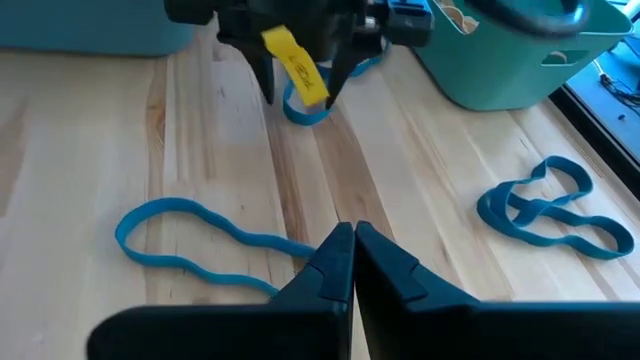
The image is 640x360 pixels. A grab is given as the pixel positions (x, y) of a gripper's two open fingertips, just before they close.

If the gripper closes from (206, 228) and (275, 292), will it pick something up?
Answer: No

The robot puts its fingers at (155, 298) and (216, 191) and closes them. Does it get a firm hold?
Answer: Yes

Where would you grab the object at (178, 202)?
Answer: [[193, 294], [233, 210]]

